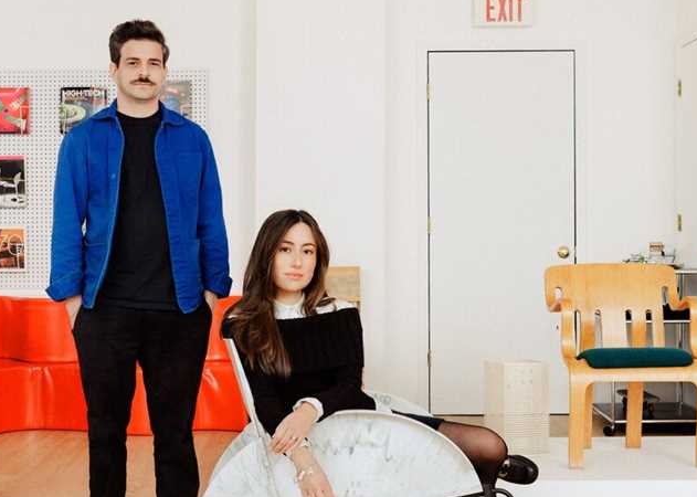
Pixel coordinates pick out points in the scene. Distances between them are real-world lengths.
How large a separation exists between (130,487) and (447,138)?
299 cm

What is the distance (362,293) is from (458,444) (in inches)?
115

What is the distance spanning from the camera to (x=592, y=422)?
6.15m

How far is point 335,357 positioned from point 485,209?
11.5 ft

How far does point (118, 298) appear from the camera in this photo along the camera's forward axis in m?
3.27

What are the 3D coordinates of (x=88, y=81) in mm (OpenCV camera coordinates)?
(-1529, -986, 6494)

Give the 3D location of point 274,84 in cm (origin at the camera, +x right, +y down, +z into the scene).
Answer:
(-42, -92, 625)

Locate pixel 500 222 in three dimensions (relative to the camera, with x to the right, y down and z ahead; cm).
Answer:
(89, -15, 654)

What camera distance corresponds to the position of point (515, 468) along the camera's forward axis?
10.6ft

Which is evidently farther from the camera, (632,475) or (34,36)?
(34,36)

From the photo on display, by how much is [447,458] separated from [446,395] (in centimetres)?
354

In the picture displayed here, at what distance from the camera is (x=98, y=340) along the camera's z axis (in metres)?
3.26

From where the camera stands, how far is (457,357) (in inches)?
258

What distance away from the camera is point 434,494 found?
3.08 m

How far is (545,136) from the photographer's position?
6546 millimetres

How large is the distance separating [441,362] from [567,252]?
38.3 inches

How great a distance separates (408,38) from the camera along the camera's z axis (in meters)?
6.54

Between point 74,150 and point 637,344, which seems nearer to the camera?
point 74,150

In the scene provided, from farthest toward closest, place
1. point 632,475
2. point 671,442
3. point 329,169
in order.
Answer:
point 329,169, point 671,442, point 632,475

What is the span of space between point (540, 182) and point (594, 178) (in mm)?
317

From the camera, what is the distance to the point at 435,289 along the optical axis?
6538 millimetres

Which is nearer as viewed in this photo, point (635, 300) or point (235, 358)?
point (235, 358)

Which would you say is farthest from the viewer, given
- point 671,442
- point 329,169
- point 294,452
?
point 329,169
